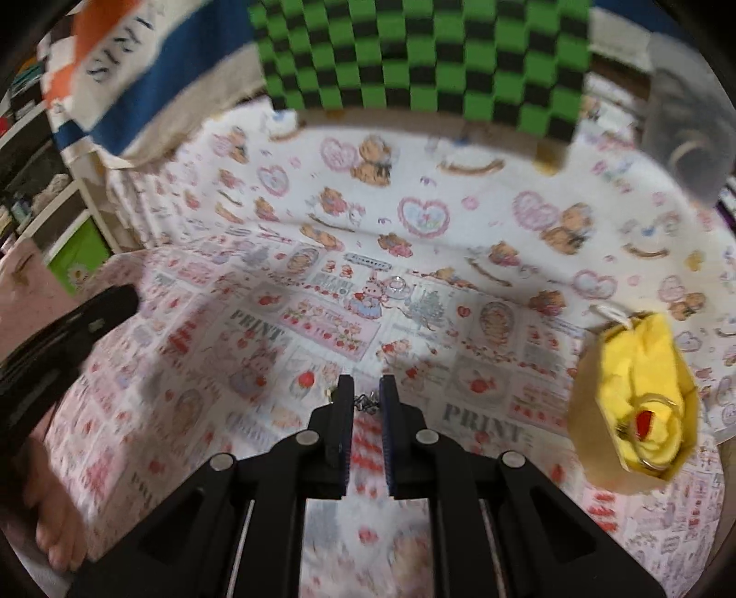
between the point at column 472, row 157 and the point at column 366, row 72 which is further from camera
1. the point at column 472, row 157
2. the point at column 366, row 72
1
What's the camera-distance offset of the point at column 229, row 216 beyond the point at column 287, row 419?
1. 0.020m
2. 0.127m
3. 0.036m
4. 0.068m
2
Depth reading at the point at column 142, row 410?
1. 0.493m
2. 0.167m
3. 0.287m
2
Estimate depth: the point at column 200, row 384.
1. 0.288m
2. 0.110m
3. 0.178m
3
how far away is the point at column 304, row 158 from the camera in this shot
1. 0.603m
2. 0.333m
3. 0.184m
3
